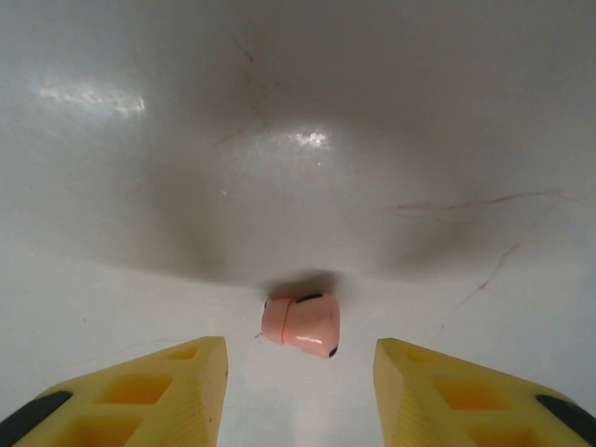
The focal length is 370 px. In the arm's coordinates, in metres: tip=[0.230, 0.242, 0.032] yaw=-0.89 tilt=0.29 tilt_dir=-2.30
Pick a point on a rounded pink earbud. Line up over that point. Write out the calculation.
Rounded pink earbud: at (304, 321)
Where the gripper would land: (300, 337)
Offset right in the picture ≈ 0.001 m
Offset up in the picture ≈ 0.004 m
Picture right, in the arm's axes = (cos(yaw), sin(yaw)) = (cos(-0.89), sin(-0.89)) = (0.629, -0.777)
Picture up, in the arm's axes = (-sin(yaw), cos(yaw)) = (0.777, 0.629)
Move = offset right × picture right + offset up × picture up = 0.001 × (0.629, -0.777) + 0.004 × (0.777, 0.629) = (0.004, 0.002) m
Target = tip + move = (0.230, 0.242) + (0.004, 0.002) = (0.234, 0.244) m
Distance to move = √(0.004² + 0.002²) = 0.004 m
Lined up before the move (within 0.02 m)? 0.004 < 0.02, so yes
